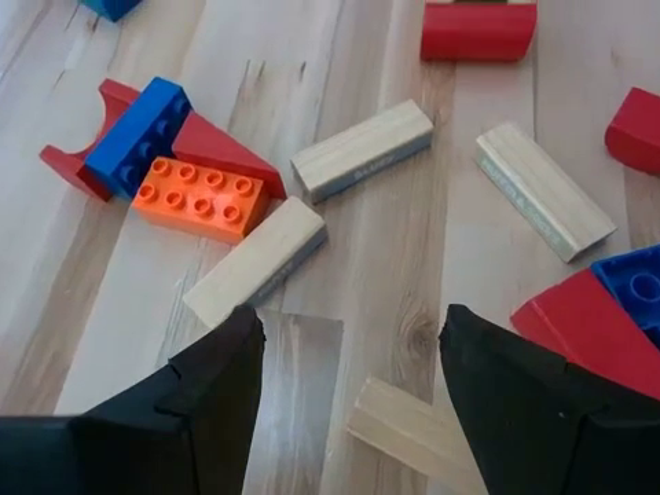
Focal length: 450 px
If a scanner bar swept this photo starting at its right side, which would it pass over sooner, the orange block at (205,201) or the small red block at (657,129)? the small red block
Going by the picture, should the orange block at (205,201) be shifted left or right to make it more off-centre? left
